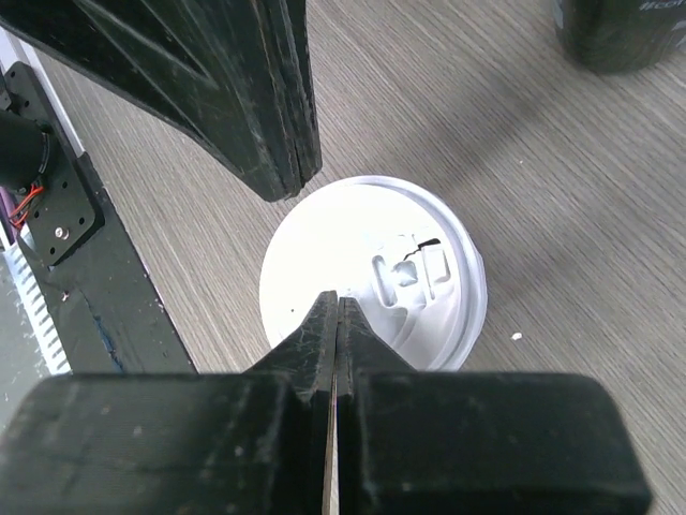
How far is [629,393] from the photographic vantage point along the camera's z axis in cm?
20.5

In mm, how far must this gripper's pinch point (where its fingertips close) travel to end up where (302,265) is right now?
25

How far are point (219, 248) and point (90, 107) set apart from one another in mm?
193

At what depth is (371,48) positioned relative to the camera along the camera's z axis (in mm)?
273

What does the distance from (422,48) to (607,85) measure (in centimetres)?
10.6

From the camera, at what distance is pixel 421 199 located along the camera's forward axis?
0.15 m

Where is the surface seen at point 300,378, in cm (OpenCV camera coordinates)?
(-0.8, 2.2, 7.7)

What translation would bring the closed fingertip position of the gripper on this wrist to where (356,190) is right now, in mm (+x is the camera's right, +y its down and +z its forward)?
(7, -42, 4)

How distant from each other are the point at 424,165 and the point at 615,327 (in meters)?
0.13

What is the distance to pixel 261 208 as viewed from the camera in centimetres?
29.1

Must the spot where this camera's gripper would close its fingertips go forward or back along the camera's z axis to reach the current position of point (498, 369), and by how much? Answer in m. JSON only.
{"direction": "forward", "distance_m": 0.078}

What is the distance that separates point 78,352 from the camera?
13.21 inches

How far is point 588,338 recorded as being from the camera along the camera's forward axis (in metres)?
0.21

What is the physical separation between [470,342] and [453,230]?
0.04 meters

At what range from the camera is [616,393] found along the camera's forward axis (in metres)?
0.21

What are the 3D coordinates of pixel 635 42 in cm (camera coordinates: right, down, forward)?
(12.6, -9.3, 18.0)

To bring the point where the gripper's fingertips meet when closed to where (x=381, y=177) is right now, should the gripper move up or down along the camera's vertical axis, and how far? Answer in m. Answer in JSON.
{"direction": "up", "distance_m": 0.048}

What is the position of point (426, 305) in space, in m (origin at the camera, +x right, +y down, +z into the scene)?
(0.028, 0.017, 0.145)

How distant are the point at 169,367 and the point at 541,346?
0.818 feet

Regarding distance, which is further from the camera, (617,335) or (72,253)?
(72,253)

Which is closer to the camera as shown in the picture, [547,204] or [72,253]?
[547,204]

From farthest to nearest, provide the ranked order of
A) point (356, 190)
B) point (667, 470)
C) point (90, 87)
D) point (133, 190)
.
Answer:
point (90, 87) → point (133, 190) → point (667, 470) → point (356, 190)

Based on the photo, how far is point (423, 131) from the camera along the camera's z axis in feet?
0.84

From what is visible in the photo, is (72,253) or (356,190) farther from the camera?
(72,253)

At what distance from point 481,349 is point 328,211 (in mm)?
129

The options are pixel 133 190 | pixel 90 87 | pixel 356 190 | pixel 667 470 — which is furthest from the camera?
pixel 90 87

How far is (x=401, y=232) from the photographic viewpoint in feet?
0.49
